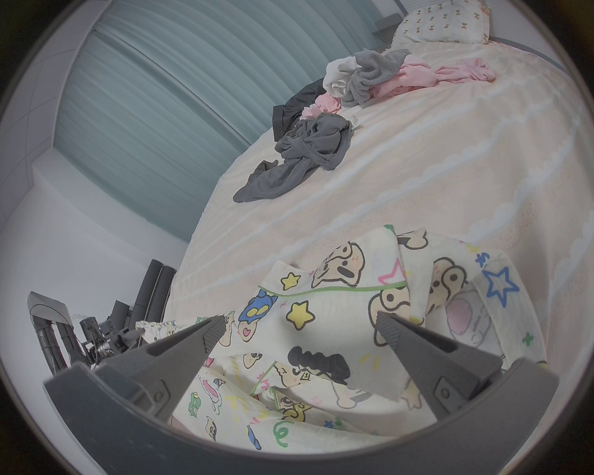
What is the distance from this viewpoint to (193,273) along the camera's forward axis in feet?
1.484

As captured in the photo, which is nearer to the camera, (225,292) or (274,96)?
(225,292)

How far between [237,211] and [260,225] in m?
0.181

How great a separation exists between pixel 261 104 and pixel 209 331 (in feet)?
4.979

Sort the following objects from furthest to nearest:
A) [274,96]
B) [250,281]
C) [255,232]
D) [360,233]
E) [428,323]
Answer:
[274,96], [255,232], [250,281], [360,233], [428,323]

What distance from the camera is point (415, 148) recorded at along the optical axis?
15.1cm

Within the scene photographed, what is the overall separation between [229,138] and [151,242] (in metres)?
1.620

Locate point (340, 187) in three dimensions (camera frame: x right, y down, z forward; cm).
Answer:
(6.0, -6.8, 20.6)

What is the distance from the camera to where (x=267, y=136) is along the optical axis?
81.8 cm

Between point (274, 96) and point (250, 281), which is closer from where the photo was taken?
point (250, 281)

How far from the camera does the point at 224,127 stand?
1.147 metres

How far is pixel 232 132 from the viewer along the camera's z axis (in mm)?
1189

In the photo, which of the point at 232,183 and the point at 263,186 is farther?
the point at 232,183

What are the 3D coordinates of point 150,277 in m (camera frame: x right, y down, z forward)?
(-1.698, 0.455, 1.436)

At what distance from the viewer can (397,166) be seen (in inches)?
6.24

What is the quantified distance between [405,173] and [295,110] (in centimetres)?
48.6

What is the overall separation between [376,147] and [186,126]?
1.633 metres

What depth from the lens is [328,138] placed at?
0.230 m

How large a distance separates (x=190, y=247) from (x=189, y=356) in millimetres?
775

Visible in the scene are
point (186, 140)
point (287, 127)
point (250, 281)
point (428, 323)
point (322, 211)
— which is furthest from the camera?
point (186, 140)

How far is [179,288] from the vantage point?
1.640 ft

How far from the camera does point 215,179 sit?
1.499 meters

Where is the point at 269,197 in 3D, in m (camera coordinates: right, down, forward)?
(-0.055, -0.085, 0.324)
